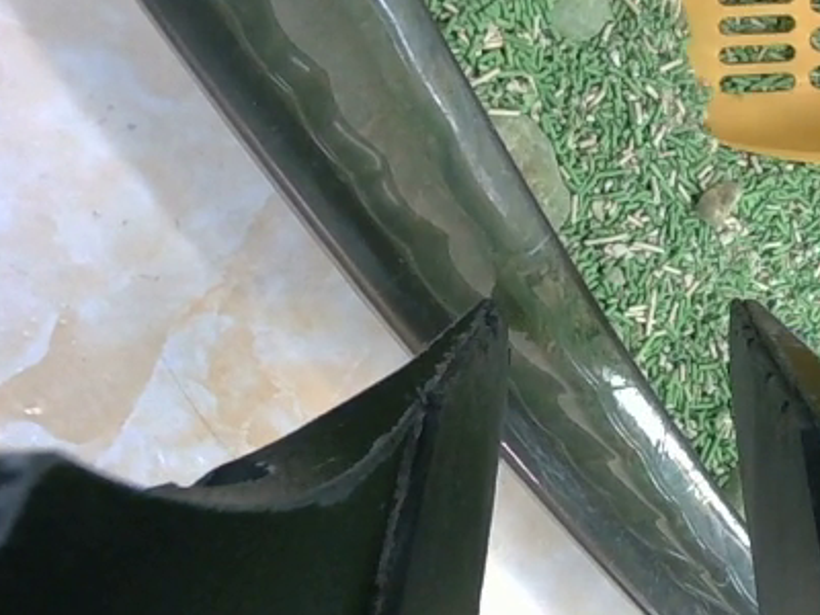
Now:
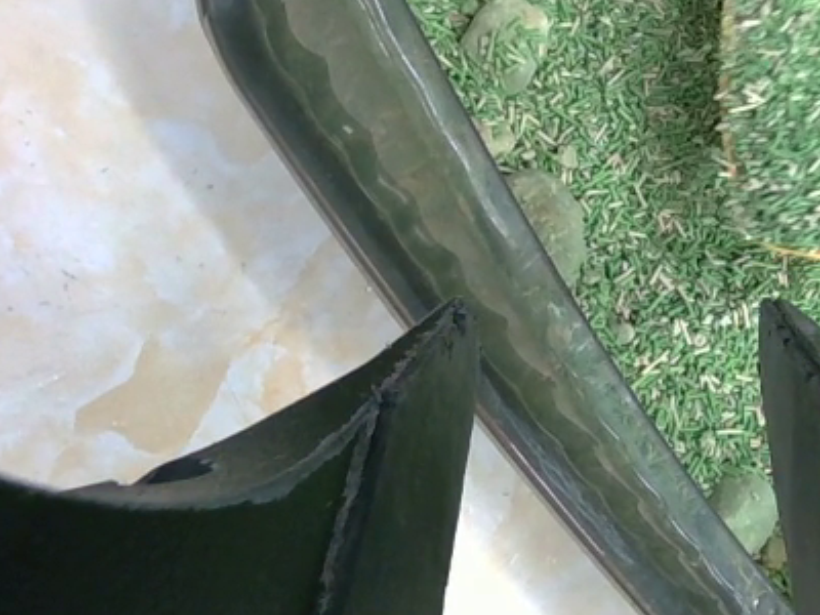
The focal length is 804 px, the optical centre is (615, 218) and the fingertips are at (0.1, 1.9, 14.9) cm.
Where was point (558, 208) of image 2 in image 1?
[544, 162]
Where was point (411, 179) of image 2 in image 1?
[379, 134]
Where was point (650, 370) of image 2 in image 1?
[653, 335]
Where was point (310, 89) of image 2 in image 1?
[244, 12]
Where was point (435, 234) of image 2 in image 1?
[415, 204]
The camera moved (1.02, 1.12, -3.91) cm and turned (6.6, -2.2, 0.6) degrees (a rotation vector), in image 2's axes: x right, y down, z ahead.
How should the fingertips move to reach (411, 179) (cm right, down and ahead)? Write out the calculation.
Match in image 1: (379, 134)
Lens distortion: small
Without the rotation = (379, 134) rotated by (-6.6, 2.2, -0.6) degrees = (413, 230)
Parallax in y = 230 - 179 = 51 px
Pixels from centre = 230 - 218 = 12 px
Depth = (focal length · move down - pixels from centre · move ahead) / parallax = (804 · 1.12 - 12 · (-3.91)) / 51 = (900.48 - (-46.92)) / 51 = 947.4 / 51 = 18.6 cm
Right of the camera = (x - centre x) · depth / focal length = (411 - 615) · 18.6 / 804 = -4.7 cm
Down from the camera = (y - centre y) · depth / focal length = (179 - 218) · 18.6 / 804 = -0.9 cm
Offset = (right, down, depth) - fingertips = (-4.7, -0.9, 18.6) - (0.1, 1.9, 14.9) = (-4.8, -2.8, 3.7) cm
Would closing now pinch that exact spot? no
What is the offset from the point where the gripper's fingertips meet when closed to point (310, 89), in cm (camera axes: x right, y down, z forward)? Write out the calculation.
Match in image 1: (244, 12)
Lens distortion: small
Without the rotation = (244, 12) rotated by (-6.6, 2.2, -0.6) degrees = (287, 114)
Parallax in y = 114 - 89 = 25 px
Pixels from centre = 114 - 218 = -104 px
Depth = (focal length · move down - pixels from centre · move ahead) / parallax = (804 · 1.12 - (-104) · (-3.91)) / 25 = (900.48 - 406.64) / 25 = 493.84 / 25 = 19.8 cm
Right of the camera = (x - centre x) · depth / focal length = (310 - 615) · 19.8 / 804 = -7.5 cm
Down from the camera = (y - centre y) · depth / focal length = (89 - 218) · 19.8 / 804 = -3.2 cm
Offset = (right, down, depth) - fingertips = (-7.5, -3.2, 19.8) - (0.1, 1.9, 14.9) = (-7.6, -5.1, 4.9) cm
Would closing now pinch that exact spot? no
